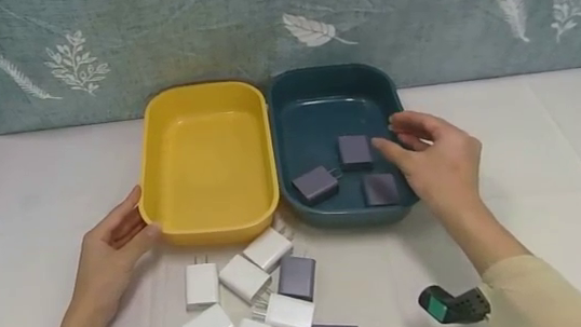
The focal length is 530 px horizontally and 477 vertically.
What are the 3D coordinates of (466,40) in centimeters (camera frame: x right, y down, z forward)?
(22.4, -17.9, 72.7)

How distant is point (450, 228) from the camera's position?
21.82 inches

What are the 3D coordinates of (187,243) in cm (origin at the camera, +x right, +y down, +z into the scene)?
(-12.3, 10.4, 64.7)

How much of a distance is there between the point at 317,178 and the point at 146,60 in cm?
26.7

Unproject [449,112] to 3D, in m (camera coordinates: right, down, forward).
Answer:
(0.216, -0.082, 0.794)

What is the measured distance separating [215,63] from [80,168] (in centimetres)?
25.2

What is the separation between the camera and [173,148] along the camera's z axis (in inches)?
27.94

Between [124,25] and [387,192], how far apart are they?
0.376 metres

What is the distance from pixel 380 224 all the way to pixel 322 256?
0.287 ft

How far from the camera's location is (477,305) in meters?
0.523

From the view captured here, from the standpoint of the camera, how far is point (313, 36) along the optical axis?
0.678 meters

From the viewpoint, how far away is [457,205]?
0.549 metres

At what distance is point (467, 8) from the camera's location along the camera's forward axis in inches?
26.24

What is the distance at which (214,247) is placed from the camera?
0.641m

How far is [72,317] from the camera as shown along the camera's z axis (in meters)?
0.539

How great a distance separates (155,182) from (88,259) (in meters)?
0.156

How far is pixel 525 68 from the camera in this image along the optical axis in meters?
0.800

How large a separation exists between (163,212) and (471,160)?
35.3cm
